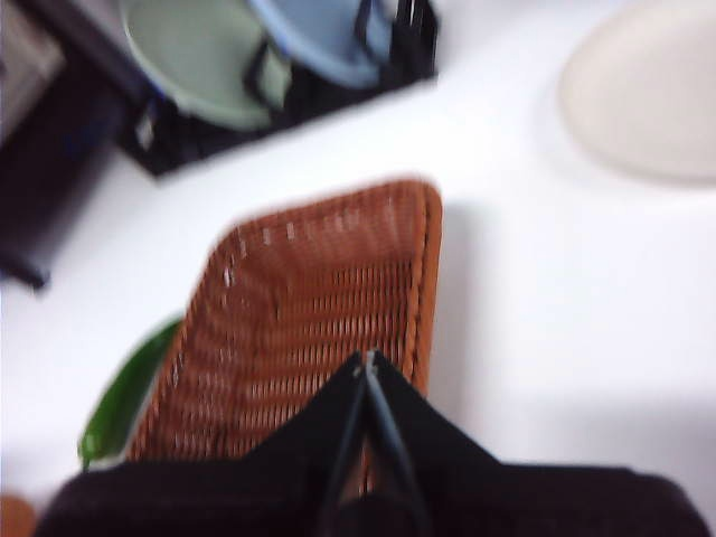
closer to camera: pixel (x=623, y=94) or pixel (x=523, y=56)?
Pixel (x=623, y=94).
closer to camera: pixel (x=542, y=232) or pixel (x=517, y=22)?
Pixel (x=542, y=232).
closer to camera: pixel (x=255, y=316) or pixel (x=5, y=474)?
Pixel (x=255, y=316).
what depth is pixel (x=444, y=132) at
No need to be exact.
0.47 meters.
